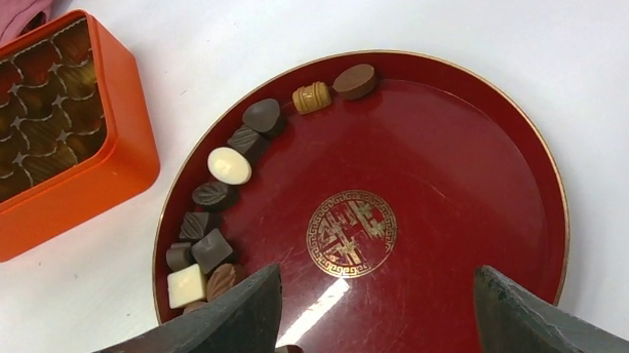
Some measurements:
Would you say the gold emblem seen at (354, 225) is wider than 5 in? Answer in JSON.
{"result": false}
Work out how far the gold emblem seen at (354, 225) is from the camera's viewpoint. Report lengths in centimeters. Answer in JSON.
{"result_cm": 33.5}
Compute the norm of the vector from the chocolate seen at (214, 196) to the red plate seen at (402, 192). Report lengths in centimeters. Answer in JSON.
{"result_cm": 15.1}
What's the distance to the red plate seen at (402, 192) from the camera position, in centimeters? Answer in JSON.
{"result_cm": 33.6}
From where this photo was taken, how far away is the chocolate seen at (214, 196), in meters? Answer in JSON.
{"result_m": 0.355}
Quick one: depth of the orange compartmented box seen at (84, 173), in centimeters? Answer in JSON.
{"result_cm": 34.7}
